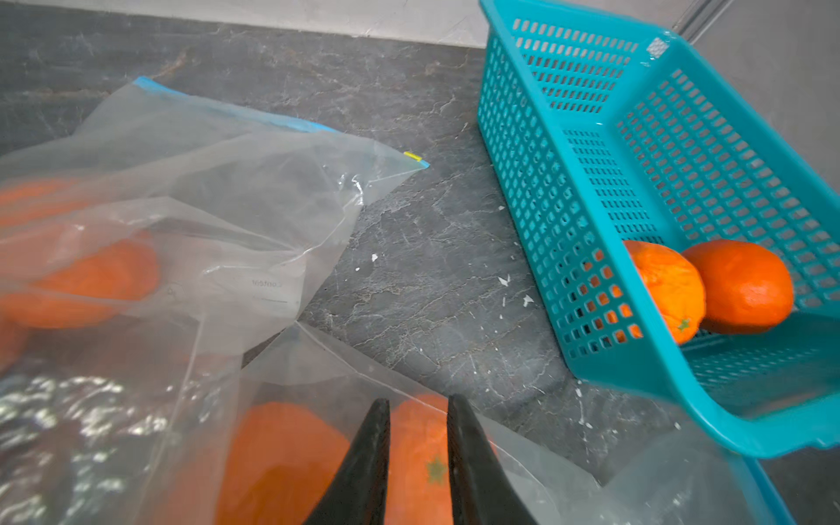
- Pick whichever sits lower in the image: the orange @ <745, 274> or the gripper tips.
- the gripper tips
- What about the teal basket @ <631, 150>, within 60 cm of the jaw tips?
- yes
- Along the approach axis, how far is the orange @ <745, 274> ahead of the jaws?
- around 12.6 cm
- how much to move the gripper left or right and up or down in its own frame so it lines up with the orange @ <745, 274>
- right: 24.5 cm and down: 2.7 cm
